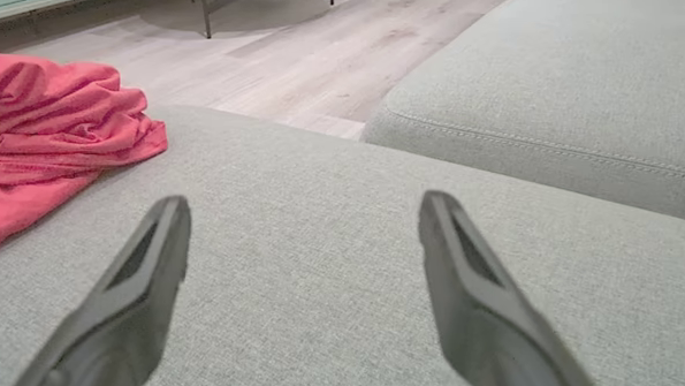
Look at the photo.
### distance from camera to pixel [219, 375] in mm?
270mm

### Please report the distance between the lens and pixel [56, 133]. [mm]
421mm

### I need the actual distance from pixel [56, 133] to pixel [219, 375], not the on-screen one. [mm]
259mm

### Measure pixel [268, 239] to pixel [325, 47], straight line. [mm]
1750mm

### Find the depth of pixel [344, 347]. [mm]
283mm

